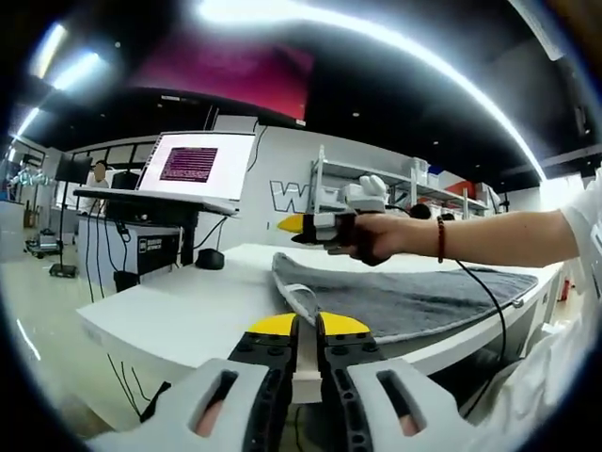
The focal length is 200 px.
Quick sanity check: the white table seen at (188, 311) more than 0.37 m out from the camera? No
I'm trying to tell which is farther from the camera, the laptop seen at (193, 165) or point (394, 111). Point (394, 111)
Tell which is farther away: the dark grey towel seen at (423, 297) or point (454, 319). The dark grey towel seen at (423, 297)
